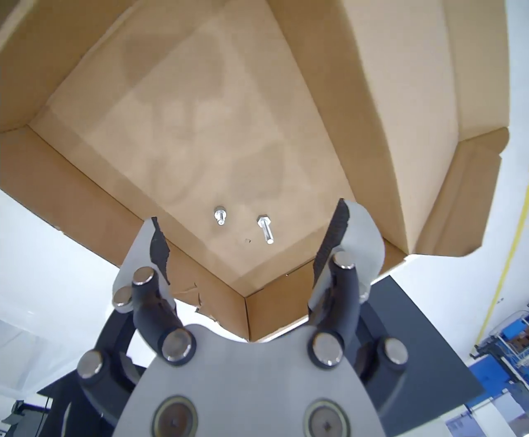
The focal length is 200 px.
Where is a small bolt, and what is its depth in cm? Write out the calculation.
Location: (263, 220)
Endpoints: (261, 215), (273, 242)
Apparent size = √((273 - 261)² + (242 - 215)²) = 30 px
Actual size ≈ 3.3 cm
Depth = focal length × actual size / apparent size = 200 × 3.3 / 30 = 22.0 cm
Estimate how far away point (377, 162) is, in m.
0.16
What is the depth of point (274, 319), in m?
0.25
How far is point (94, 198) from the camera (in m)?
0.17
